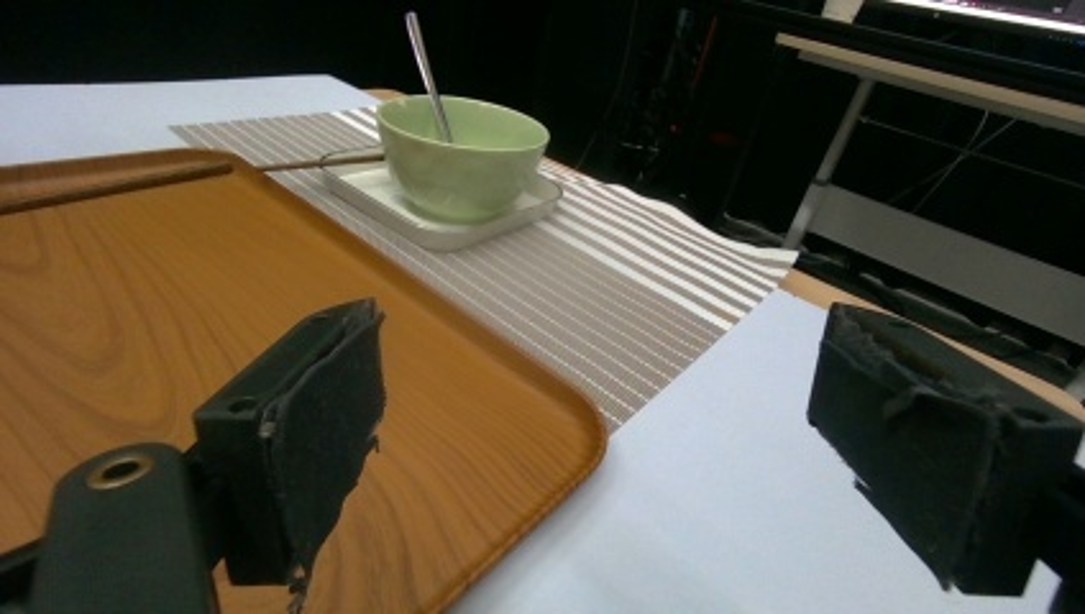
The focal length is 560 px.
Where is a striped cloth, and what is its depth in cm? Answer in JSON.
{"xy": [607, 287], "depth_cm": 37.2}
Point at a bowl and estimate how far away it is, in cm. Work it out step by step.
Position in the image: (461, 177)
Edge pixels: (384, 155), (535, 164)
Apparent size = sqrt((535 - 384)**2 + (164 - 155)**2) = 151 px
Actual size ~ 10.2 cm
Depth = focal length * actual size / apparent size = 560 * 10.2 / 151 = 37.8 cm
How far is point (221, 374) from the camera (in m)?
0.24
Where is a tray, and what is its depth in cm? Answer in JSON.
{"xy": [159, 277], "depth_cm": 28.6}
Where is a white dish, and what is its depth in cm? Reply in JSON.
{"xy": [359, 182], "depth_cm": 43.5}
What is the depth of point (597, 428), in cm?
24.6
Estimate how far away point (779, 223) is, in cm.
183.2
